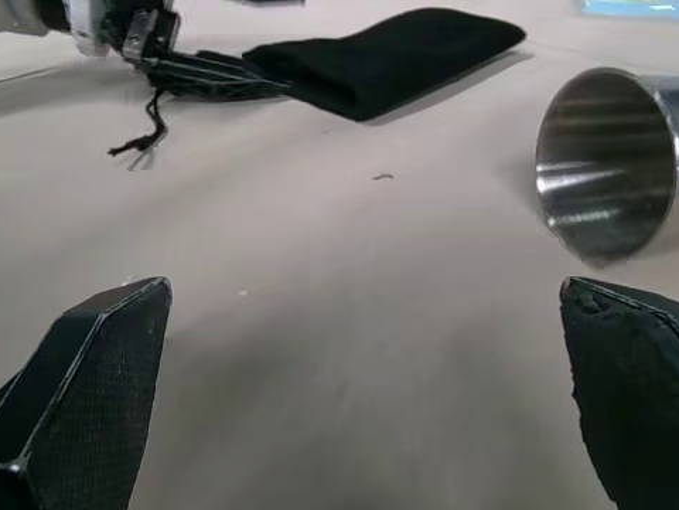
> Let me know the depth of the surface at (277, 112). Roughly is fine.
11 inches
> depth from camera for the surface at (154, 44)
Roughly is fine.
11 inches
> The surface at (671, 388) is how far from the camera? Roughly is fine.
3 inches
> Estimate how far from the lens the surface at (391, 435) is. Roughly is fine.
5 inches
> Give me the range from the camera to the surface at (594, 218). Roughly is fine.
7 inches
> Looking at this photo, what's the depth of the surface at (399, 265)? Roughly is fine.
7 inches
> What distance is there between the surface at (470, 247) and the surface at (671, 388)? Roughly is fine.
4 inches
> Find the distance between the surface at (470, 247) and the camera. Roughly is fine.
7 inches
